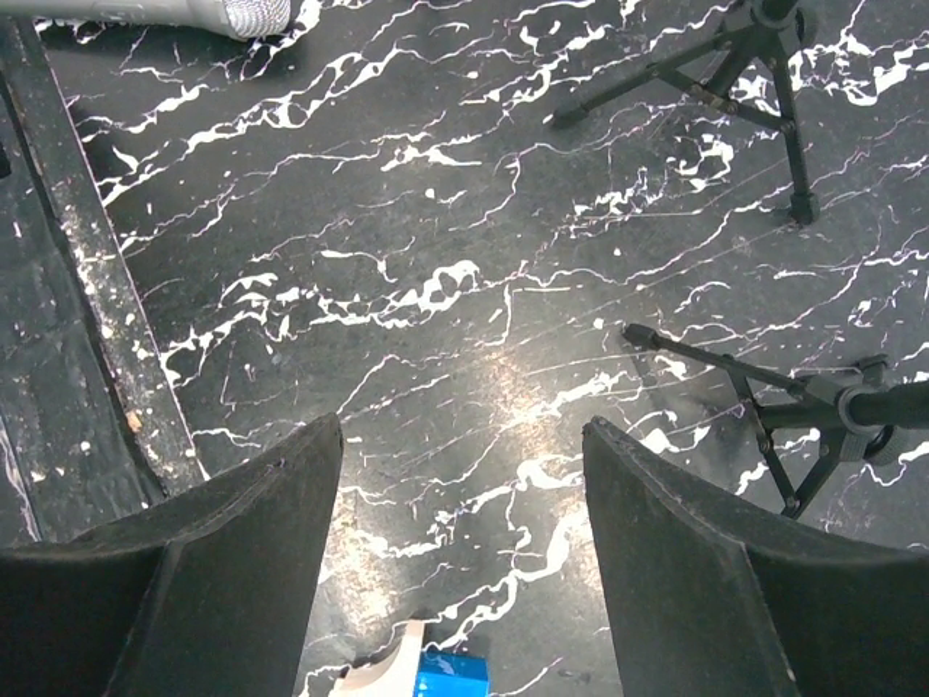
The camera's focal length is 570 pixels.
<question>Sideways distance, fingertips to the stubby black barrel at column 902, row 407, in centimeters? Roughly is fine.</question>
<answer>Right by 18 cm</answer>
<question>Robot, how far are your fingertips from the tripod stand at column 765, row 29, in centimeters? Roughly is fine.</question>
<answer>29 cm</answer>
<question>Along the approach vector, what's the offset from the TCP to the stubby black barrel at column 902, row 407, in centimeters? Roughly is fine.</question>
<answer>5 cm</answer>
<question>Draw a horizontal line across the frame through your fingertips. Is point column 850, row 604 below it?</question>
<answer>Yes</answer>
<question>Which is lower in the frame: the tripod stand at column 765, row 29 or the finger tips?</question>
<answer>The finger tips</answer>
